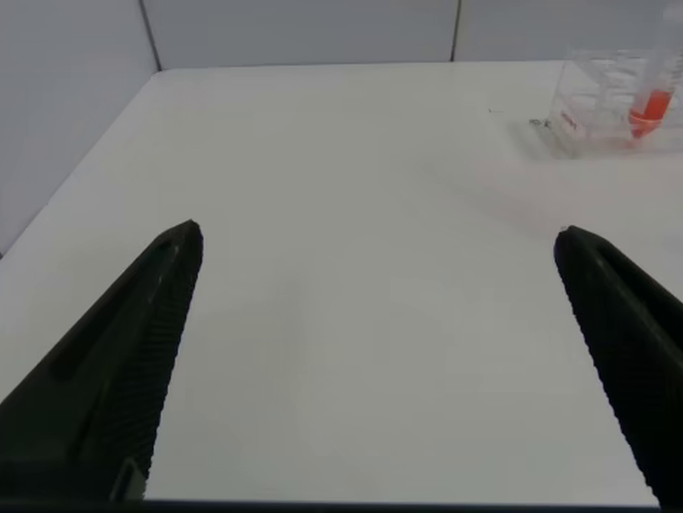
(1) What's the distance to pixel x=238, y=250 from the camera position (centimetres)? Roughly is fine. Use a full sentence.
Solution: Pixel x=238, y=250 is at a depth of 35 centimetres.
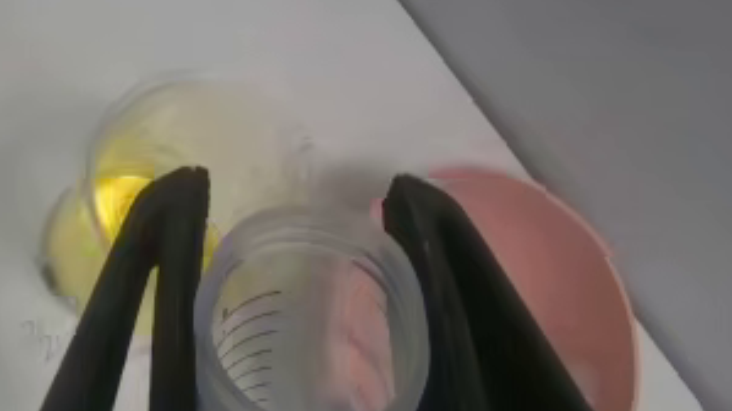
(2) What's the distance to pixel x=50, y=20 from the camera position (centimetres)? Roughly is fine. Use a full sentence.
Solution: Pixel x=50, y=20 is at a depth of 35 centimetres.
